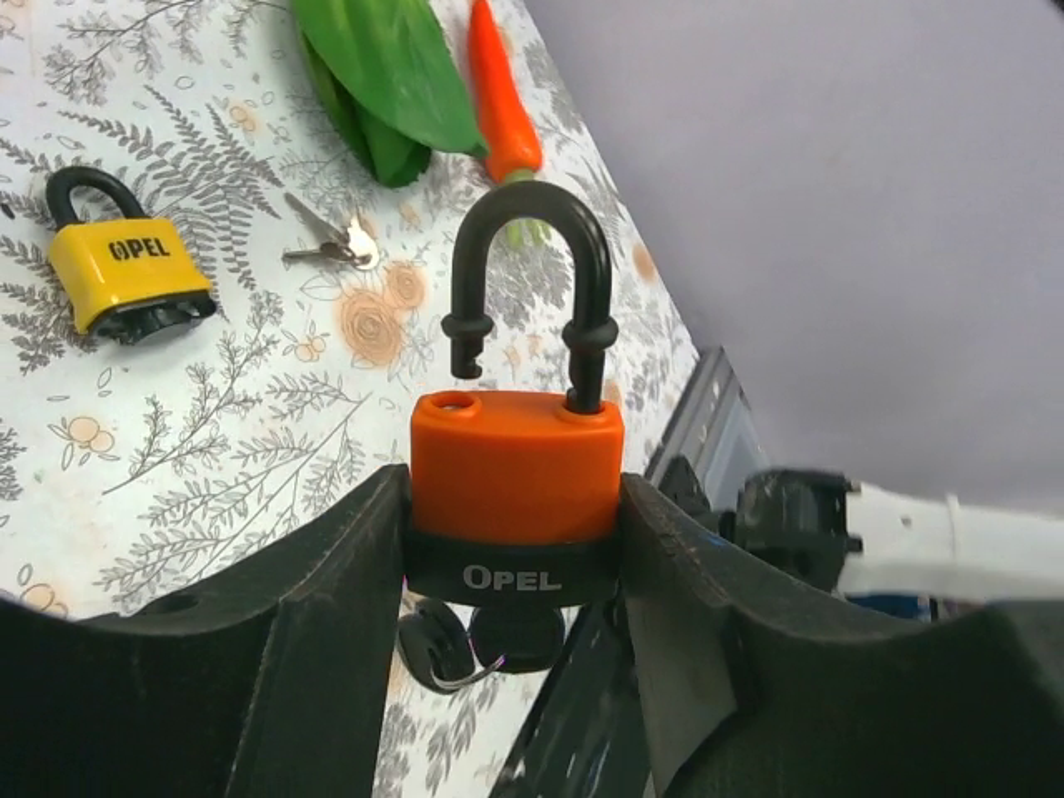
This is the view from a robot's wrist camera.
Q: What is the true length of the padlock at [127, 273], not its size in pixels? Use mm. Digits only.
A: 72
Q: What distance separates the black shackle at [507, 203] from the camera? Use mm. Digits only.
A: 116
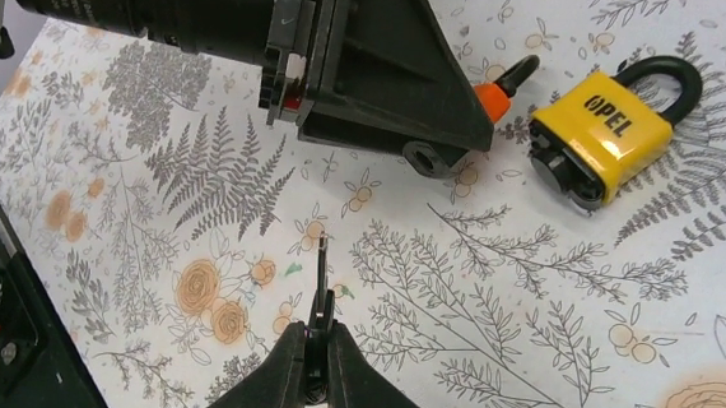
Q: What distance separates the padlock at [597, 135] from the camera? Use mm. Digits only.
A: 206
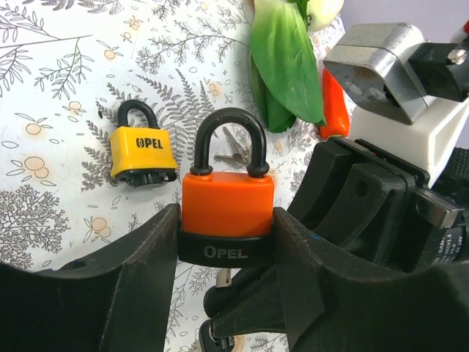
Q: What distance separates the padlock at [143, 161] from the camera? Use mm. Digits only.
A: 212
